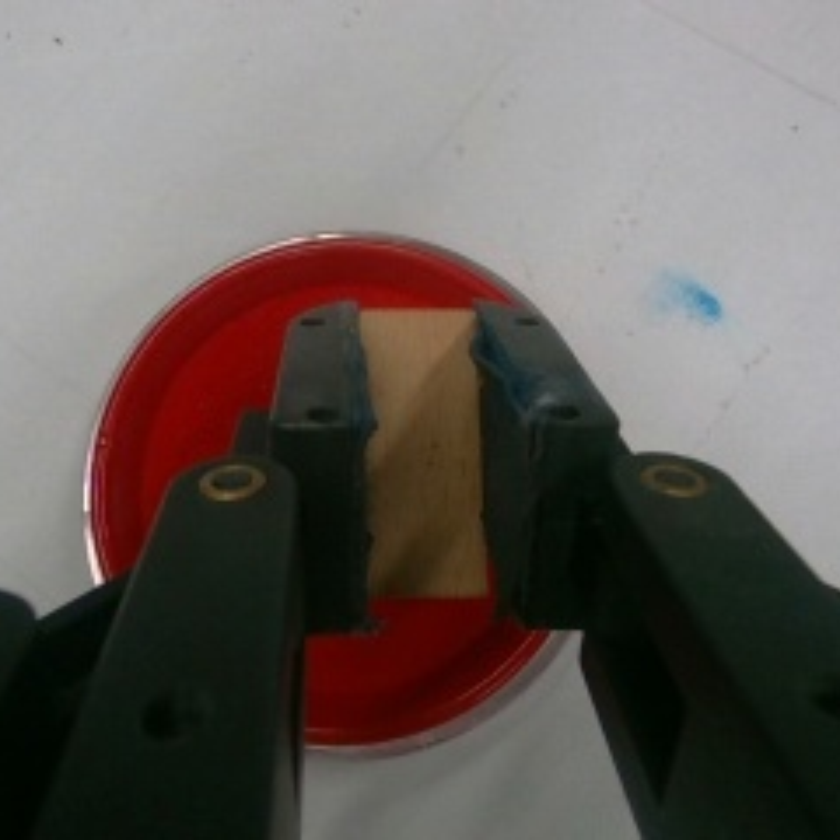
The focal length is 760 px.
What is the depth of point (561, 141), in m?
0.14
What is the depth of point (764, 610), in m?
0.06
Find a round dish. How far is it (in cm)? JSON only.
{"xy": [176, 393], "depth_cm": 11.9}
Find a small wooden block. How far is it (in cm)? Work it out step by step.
Position in the image: (428, 460)
Opposite edges: (420, 308), (429, 595)
Size in pixels = sqrt((429 - 420)^2 + (595 - 308)^2) = 287 px
Physical size ≈ 3.9 cm
Depth = focal length * physical size / size in pixels = 760 * 3.9 / 287 = 10.3 cm
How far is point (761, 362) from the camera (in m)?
0.13
